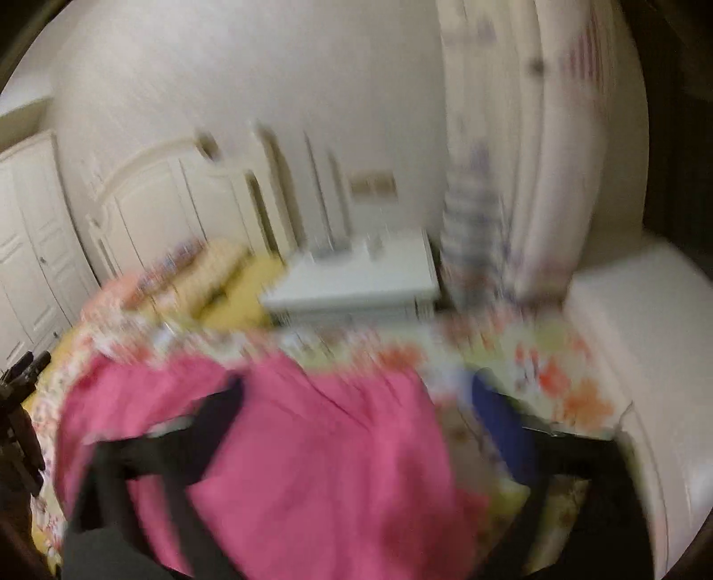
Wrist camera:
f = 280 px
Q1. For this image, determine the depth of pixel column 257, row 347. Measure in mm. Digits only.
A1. 439

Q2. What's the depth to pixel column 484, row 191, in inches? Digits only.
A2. 24.8

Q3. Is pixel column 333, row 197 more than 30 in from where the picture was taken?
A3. yes

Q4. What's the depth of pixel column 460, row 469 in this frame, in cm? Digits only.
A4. 22.3

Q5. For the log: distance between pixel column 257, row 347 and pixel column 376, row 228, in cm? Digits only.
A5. 77.9

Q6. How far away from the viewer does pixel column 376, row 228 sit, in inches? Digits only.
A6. 42.8

